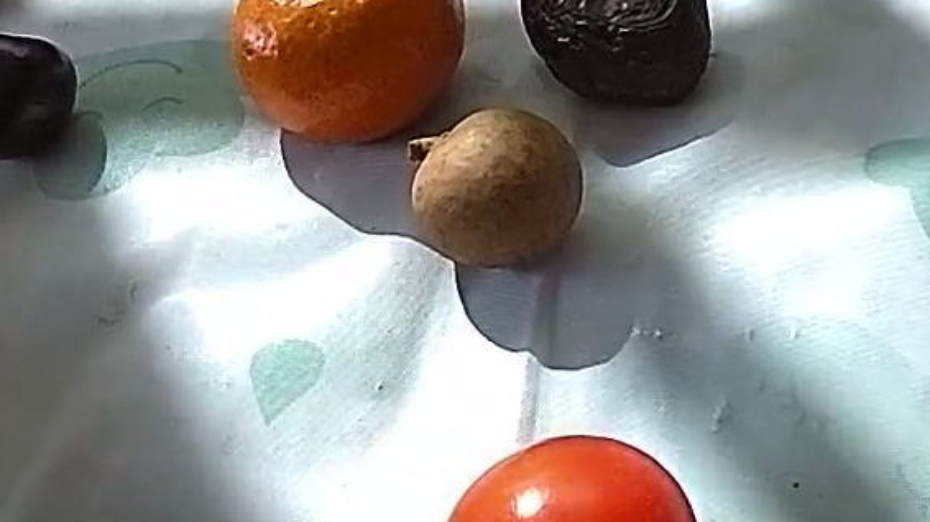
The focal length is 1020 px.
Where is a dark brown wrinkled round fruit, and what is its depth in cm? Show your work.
Location: (615, 5)
Edge pixels: (521, 9), (707, 9)
Span in the image = 707 - 521 = 186 px
Real span ~ 3.3 cm
Distance from the camera = focal length * real span / span in the image = 1020 * 3.3 / 186 = 18.1 cm
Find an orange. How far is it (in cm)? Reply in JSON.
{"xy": [349, 27], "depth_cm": 15.6}
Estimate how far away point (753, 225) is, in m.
0.163
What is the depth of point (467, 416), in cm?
14.6
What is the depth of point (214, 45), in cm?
19.8
